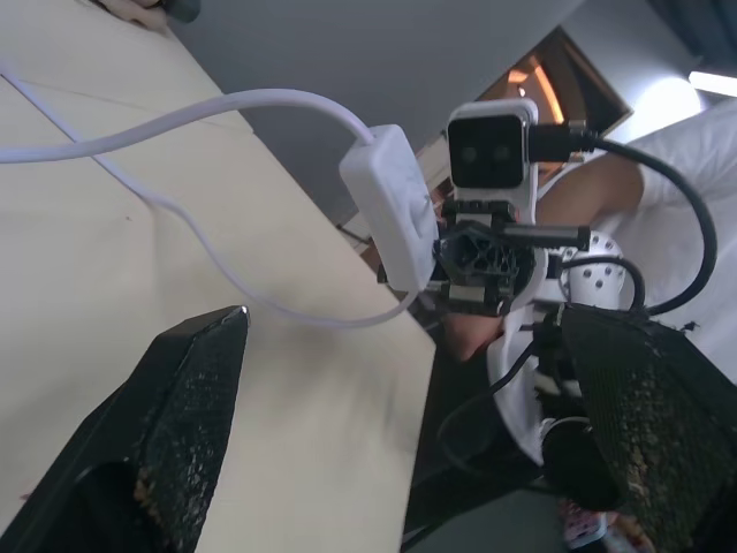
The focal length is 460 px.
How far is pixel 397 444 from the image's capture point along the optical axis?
0.373 m

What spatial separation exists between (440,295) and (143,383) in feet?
0.594

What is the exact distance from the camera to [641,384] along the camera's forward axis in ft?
0.239

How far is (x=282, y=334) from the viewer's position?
338 millimetres

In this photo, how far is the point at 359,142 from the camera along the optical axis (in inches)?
5.71

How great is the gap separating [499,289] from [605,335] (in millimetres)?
141

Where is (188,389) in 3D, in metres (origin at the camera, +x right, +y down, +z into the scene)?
(-0.027, 0.017, 0.069)

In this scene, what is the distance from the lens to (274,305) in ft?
1.155

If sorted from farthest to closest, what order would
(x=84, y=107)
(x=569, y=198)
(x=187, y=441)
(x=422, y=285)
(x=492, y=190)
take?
(x=569, y=198) > (x=84, y=107) > (x=492, y=190) > (x=422, y=285) > (x=187, y=441)

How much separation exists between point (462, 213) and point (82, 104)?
286mm

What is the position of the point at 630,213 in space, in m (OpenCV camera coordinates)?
(0.371, -0.092, 0.638)

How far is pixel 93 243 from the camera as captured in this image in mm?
250

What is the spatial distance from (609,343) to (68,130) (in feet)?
1.115

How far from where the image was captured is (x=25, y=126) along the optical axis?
0.875 ft

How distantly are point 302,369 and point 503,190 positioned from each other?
185 mm

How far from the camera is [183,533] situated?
0.219ft

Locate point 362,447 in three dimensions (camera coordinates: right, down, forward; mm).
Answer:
(-4, 123, 328)

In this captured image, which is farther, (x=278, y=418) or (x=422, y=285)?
(x=278, y=418)

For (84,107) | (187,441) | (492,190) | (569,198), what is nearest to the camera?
(187,441)

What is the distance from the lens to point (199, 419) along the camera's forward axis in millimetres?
73

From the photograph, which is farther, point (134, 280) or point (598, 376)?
point (134, 280)

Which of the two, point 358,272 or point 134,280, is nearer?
point 134,280

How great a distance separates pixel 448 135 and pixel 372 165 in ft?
0.445
